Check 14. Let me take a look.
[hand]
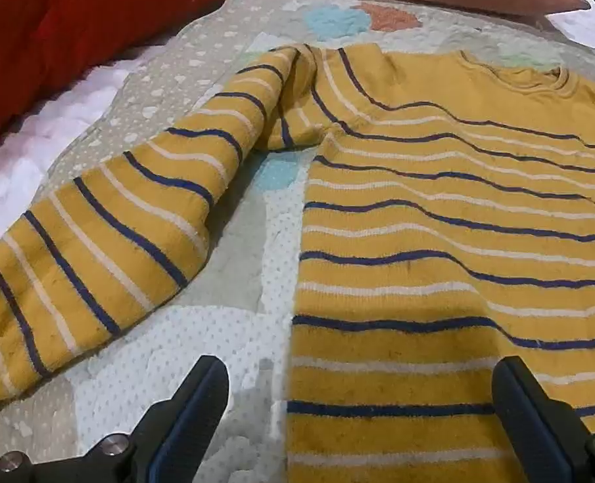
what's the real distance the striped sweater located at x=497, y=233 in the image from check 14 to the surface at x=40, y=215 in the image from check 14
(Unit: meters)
Approximately 0.281 meters.
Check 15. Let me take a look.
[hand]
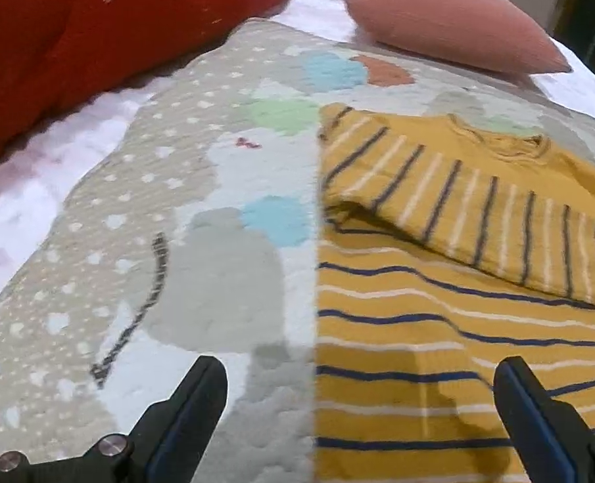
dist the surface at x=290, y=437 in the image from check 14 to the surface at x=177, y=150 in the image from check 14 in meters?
0.190 meters or so.
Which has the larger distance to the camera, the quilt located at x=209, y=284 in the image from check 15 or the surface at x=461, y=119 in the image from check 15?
The surface at x=461, y=119 in the image from check 15 is farther.
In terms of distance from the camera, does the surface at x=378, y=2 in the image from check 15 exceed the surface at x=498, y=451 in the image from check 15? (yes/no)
yes
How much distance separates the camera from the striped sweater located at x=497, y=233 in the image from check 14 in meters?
That's 0.219 meters.
